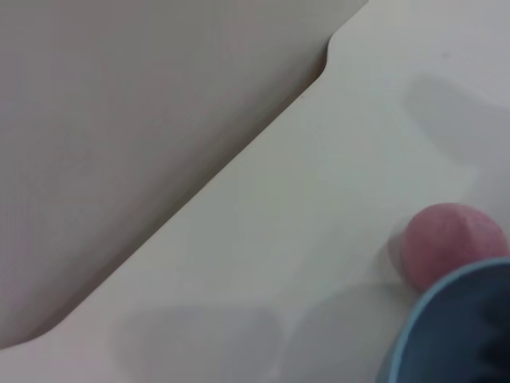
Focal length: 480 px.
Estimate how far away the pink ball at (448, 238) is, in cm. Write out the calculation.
Real size ≈ 6.8 cm
Endpoints: (392, 263), (493, 220)
Size in pixels = √((493 − 392)² + (263 − 220)²) = 110 px
Distance from the camera = focal length × real size ÷ size in pixels = 480 × 6.8 ÷ 110 = 29.7 cm
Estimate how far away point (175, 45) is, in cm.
31.3
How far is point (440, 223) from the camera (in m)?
0.29
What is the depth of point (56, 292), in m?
0.35
